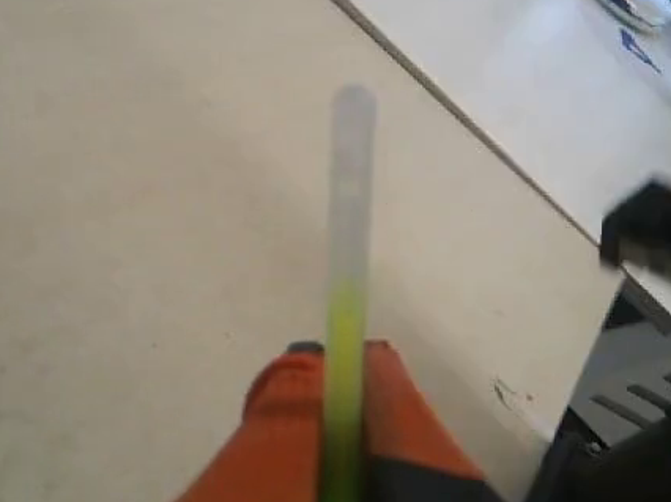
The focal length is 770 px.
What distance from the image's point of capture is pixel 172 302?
45.6 centimetres

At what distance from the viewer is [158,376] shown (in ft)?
1.384

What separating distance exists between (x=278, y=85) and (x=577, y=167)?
14.82 inches

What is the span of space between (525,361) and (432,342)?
9.0 cm

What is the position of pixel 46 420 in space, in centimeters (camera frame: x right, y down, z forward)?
(-13.6, 8.0, 37.5)

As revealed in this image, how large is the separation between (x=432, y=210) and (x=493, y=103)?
0.236 meters

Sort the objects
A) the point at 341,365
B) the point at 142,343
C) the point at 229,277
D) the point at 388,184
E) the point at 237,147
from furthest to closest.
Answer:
the point at 388,184 > the point at 237,147 > the point at 229,277 > the point at 142,343 > the point at 341,365

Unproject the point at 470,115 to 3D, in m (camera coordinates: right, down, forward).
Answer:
(0.138, -0.139, 0.788)

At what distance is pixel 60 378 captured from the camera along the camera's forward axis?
0.391 m

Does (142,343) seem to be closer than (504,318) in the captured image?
Yes

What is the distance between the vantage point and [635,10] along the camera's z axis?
4.307 ft

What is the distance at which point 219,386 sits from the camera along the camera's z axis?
0.440 metres

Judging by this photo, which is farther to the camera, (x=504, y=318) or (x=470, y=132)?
(x=470, y=132)

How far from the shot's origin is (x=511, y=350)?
0.603m

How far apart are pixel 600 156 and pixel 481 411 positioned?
47.2cm

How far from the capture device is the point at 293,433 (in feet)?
0.296

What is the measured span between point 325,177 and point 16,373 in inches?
11.63

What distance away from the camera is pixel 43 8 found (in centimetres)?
54.8

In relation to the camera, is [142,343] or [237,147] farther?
[237,147]

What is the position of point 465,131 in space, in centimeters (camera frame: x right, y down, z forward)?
(13.2, -12.2, 78.2)

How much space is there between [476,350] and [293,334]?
0.520ft

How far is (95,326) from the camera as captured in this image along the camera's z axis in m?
0.418

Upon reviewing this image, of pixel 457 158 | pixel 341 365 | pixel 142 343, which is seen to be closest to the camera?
pixel 341 365
